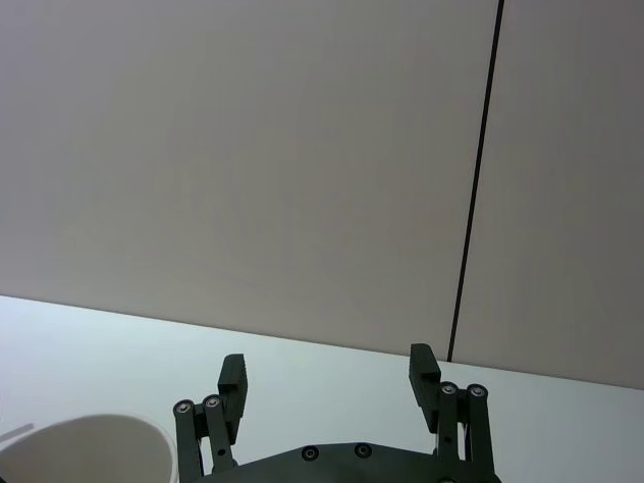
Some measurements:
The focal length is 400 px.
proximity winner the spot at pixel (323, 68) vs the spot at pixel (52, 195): the spot at pixel (323, 68)
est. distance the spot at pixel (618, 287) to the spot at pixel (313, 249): 28.3 cm
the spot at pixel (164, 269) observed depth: 47.7 cm
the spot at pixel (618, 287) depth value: 35.7 cm
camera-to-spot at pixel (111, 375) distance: 40.5 cm
